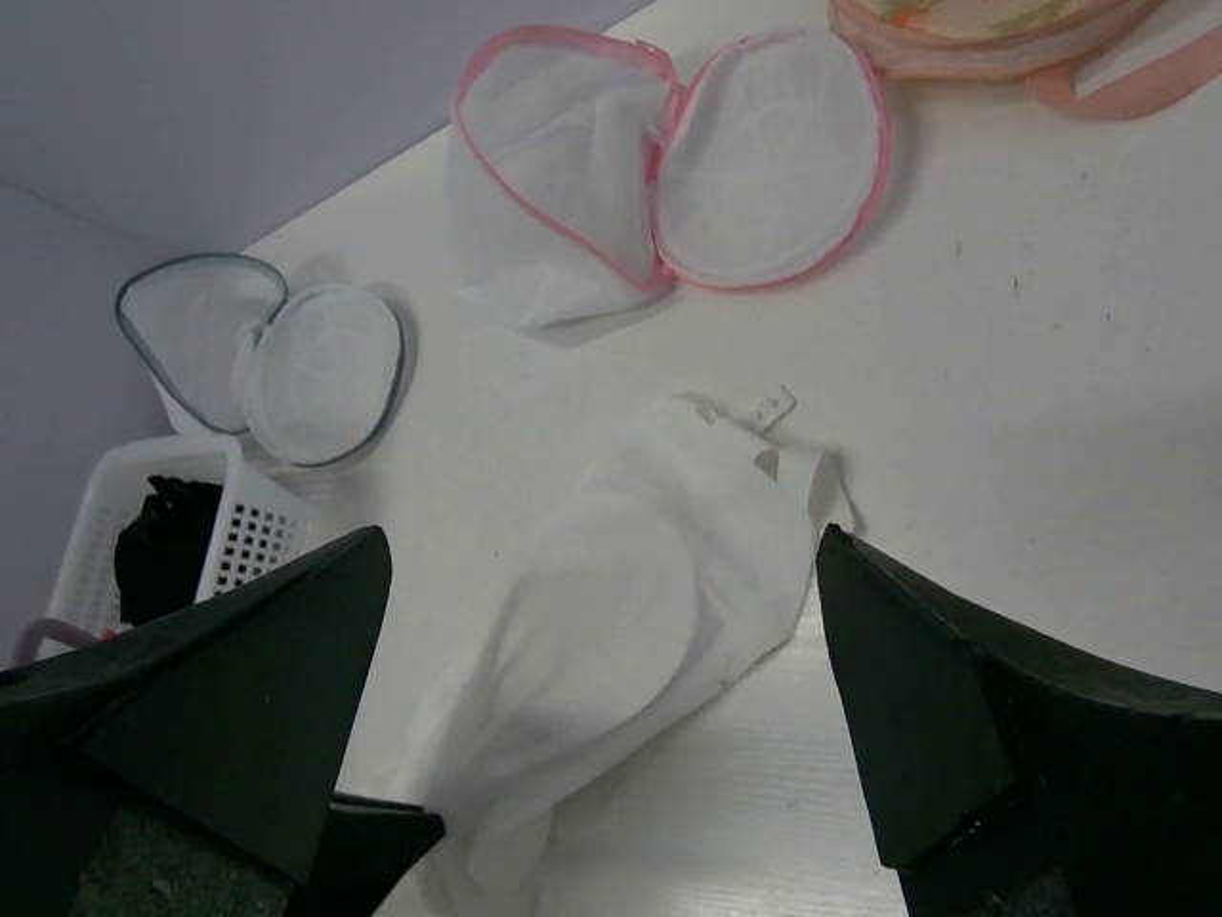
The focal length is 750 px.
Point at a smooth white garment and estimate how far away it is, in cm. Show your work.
Pixel: (669, 577)
Endpoints: (443, 816), (788, 448)
Size in pixels = √((788 − 443)² + (816 − 448)²) = 504 px
Actual size ≈ 28.4 cm
Depth = focal length × actual size ÷ size in pixels = 750 × 28.4 ÷ 504 = 42.3 cm
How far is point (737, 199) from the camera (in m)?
0.456
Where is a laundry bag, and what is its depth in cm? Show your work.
Pixel: (608, 182)
Endpoints: (447, 177), (884, 177)
Size in pixels = 884 − 447 = 437 px
Actual size ≈ 25.7 cm
Depth = focal length × actual size ÷ size in pixels = 750 × 25.7 ÷ 437 = 44.1 cm
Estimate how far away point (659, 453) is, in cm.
44.9
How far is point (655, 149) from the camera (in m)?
0.484
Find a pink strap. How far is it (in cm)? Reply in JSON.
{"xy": [1177, 75], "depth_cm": 33.6}
